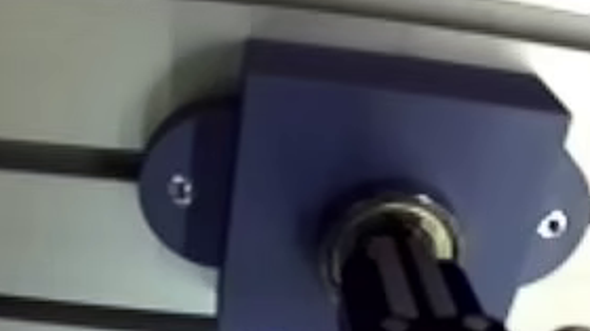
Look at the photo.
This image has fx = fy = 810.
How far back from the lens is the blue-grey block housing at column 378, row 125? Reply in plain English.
About 177 mm.
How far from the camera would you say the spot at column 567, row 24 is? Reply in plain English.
The camera is 199 mm from the spot at column 567, row 24.
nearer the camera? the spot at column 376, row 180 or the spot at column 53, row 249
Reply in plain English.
The spot at column 376, row 180 is nearer the lens.
